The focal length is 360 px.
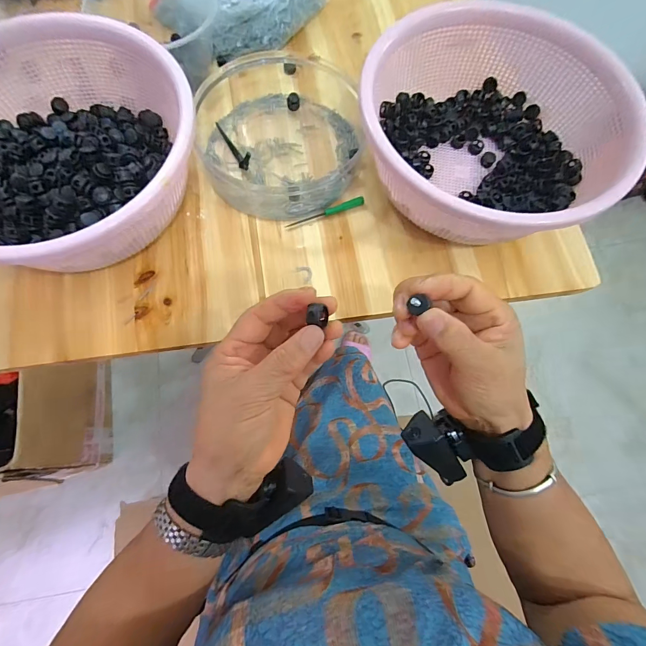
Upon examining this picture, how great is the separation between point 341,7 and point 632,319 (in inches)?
48.27

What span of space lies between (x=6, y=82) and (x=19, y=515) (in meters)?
1.06

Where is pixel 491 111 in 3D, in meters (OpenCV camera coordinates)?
(0.214, -0.268, 0.475)

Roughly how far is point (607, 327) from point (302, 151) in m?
1.24

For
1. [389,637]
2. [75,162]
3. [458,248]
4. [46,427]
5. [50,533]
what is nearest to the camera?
[389,637]

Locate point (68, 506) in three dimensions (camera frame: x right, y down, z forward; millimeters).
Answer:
(-742, 537, 990)

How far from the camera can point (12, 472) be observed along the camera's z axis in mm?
662

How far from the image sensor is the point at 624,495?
3.652 ft

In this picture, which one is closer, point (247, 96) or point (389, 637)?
point (389, 637)

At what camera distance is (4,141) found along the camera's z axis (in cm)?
38.9

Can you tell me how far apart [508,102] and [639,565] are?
4.495 feet

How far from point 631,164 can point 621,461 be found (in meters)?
1.17

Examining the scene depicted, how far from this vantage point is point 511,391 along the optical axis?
0.25 metres

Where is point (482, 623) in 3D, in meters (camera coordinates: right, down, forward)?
(0.099, 0.188, 0.217)

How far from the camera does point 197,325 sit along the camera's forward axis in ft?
1.24

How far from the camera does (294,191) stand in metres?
0.42

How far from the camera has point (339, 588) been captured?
249 mm

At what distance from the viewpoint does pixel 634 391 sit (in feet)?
3.85

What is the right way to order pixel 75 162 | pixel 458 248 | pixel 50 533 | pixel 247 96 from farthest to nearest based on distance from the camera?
pixel 50 533
pixel 247 96
pixel 458 248
pixel 75 162

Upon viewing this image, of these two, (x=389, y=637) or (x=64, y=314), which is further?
(x=64, y=314)

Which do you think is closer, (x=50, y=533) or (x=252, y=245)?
(x=252, y=245)

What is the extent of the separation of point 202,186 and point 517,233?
35.0 centimetres

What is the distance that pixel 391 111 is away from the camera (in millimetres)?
438
